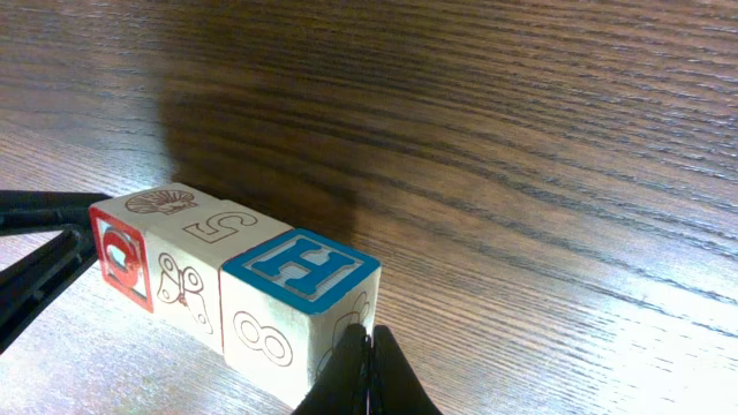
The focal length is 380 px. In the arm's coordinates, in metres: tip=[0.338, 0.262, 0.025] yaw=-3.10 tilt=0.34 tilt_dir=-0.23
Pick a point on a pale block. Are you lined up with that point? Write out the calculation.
Pale block: at (301, 283)
Where the gripper would land: (397, 281)
Offset right in the image ≈ -0.014 m
Offset up in the image ≈ 0.018 m
Image right, in the arm's axes = (cos(yaw), sin(yaw)) = (cos(-3.10), sin(-3.10)) = (-0.999, -0.042)
Image up, in the arm's axes = (-sin(yaw), cos(yaw)) = (0.042, -0.999)
Move = offset right × image right + offset up × image up = -0.014 × (-0.999, -0.042) + 0.018 × (0.042, -0.999) = (0.015, -0.017) m
New position = tip + move = (0.338, 0.262) + (0.015, -0.017) = (0.353, 0.245) m
Distance to move = √(0.015² + (-0.017)²) = 0.023 m
Lined up (within 0.02 m)? 0.023 ≥ 0.02, so no
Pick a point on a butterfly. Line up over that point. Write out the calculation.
Butterfly: at (180, 288)
Where the gripper would land: (397, 281)
Offset right in the image ≈ -0.051 m
Offset up in the image ≈ 0.010 m
Image right, in the arm's axes = (cos(yaw), sin(yaw)) = (cos(-3.10), sin(-3.10)) = (-0.999, -0.042)
Image up, in the arm's axes = (-sin(yaw), cos(yaw)) = (0.042, -0.999)
Move = offset right × image right + offset up × image up = -0.051 × (-0.999, -0.042) + 0.010 × (0.042, -0.999) = (0.051, -0.008) m
New position = tip + move = (0.338, 0.262) + (0.051, -0.008) = (0.389, 0.254) m
Distance to move = √(0.051² + (-0.008)²) = 0.052 m
Lined up already (within 0.02 m)? 0.052 ≥ 0.02, so no
